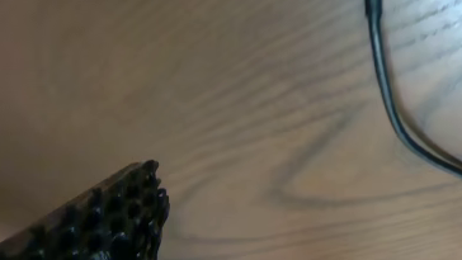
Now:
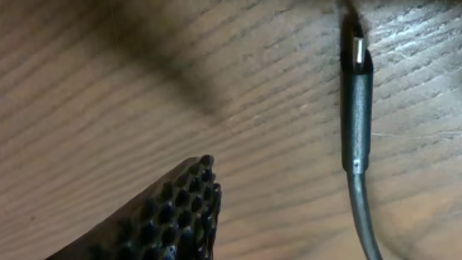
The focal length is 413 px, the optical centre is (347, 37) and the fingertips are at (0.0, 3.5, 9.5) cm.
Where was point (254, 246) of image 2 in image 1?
[304, 118]
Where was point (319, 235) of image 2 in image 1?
[352, 106]
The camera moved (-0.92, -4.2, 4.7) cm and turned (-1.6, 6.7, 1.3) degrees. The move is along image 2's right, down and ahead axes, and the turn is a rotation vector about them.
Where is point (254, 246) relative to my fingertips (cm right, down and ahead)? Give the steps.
Same point in image 1: (304, 118)
Lens distortion: small
Without the rotation = (304, 118) rotated by (1.6, -6.7, -1.3) degrees = (256, 109)
Parallax in y = 109 - 246 = -137 px
Pixels from centre = 109 - 37 = 72 px
Depth = (focal length * move down - pixels from centre * move ahead) / parallax = (413 * (-4.2) - 72 * 4.7) / (-137) = (-1734.6 - 338.4) / (-137) = -2073 / (-137) = 15.1 cm
Right of the camera = (x - centre x) * depth / focal length = (254 - 347) * 15.1 / 413 = -3.4 cm
Down from the camera = (y - centre y) * depth / focal length = (246 - 37) * 15.1 / 413 = 7.6 cm
From the fingertips = (right, down, depth) - fingertips = (-3.4, 7.6, 15.1) - (0.0, 3.5, 9.5) = (-3.4, 4.1, 5.6) cm
Would closing now pinch that exact spot? no
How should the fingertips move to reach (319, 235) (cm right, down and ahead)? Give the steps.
Same point in image 1: (352, 106)
Lens distortion: small
Without the rotation = (352, 106) rotated by (1.6, -6.7, -1.3) degrees = (305, 95)
Parallax in y = 95 - 235 = -140 px
Pixels from centre = 95 - 37 = 58 px
Depth = (focal length * move down - pixels from centre * move ahead) / parallax = (413 * (-4.2) - 58 * 4.7) / (-140) = (-1734.6 - 272.6) / (-140) = -2007.2 / (-140) = 14.3 cm
Right of the camera = (x - centre x) * depth / focal length = (319 - 347) * 14.3 / 413 = -1.0 cm
Down from the camera = (y - centre y) * depth / focal length = (235 - 37) * 14.3 / 413 = 6.9 cm
From the fingertips = (right, down, depth) - fingertips = (-1.0, 6.9, 14.3) - (0.0, 3.5, 9.5) = (-1.0, 3.4, 4.8) cm
Would closing now pinch that exact spot? no
